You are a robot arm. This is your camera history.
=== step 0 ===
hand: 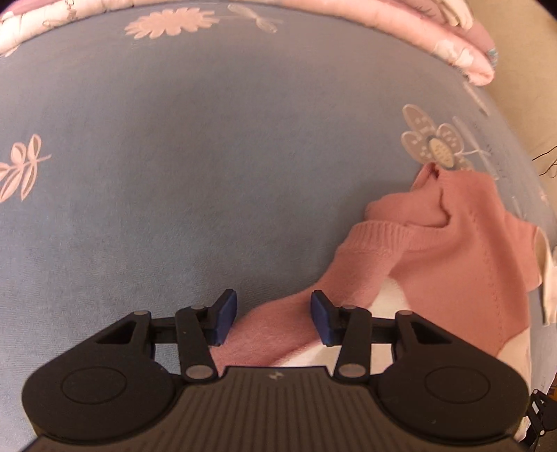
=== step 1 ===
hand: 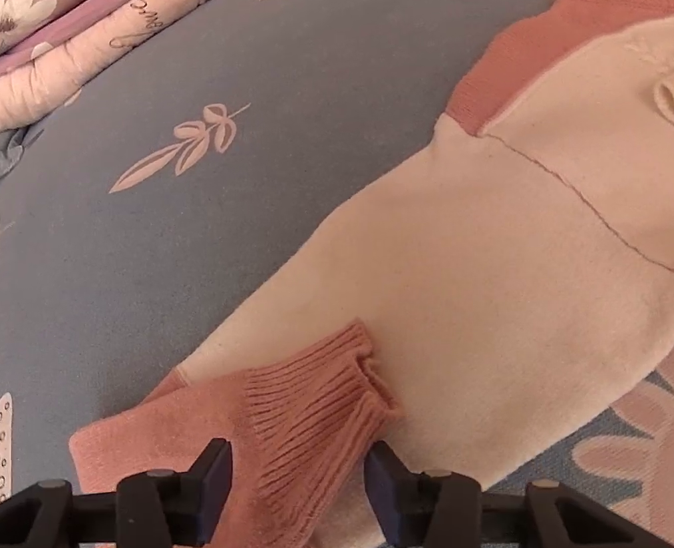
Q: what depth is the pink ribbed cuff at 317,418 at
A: 16 centimeters
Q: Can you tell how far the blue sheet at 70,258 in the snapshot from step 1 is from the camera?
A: 34 centimeters
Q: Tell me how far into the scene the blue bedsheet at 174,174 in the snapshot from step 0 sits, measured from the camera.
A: 19 centimeters
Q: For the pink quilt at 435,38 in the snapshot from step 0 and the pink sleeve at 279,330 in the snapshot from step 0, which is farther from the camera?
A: the pink quilt
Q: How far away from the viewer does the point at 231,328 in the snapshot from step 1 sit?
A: 22 centimeters
